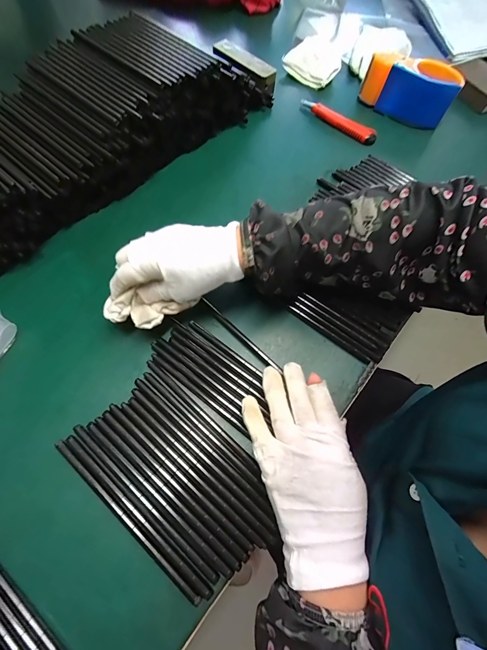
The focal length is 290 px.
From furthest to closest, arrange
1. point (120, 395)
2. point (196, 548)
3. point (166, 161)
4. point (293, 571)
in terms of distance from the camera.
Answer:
point (166, 161) > point (120, 395) > point (196, 548) > point (293, 571)

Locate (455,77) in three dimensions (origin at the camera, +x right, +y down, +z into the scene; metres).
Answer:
(0.314, -0.367, 0.434)

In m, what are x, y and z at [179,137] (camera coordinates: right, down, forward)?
(-0.089, -0.258, 0.403)

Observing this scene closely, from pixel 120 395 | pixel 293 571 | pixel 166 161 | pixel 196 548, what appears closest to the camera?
pixel 293 571

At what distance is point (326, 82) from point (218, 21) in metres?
0.30

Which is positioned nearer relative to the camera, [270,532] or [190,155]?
[270,532]

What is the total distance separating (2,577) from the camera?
0.23 meters

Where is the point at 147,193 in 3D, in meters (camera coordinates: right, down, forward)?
(-0.133, -0.182, 0.403)

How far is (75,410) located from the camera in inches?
11.09

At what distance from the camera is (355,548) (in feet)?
0.69

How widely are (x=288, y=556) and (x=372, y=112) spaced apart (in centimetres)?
62.2

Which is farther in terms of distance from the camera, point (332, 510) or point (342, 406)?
point (342, 406)

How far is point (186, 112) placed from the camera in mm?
386

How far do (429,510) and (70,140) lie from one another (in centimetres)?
50.0

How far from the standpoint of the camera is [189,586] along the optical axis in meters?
0.23

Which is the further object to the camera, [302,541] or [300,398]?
[300,398]

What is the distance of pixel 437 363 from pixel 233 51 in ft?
3.10

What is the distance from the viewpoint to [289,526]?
220mm

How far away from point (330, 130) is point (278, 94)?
0.12 meters

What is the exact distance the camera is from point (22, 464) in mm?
261

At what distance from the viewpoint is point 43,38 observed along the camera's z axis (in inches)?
30.21

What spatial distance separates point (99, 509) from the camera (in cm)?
24.3

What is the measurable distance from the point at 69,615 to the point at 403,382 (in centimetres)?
47.5
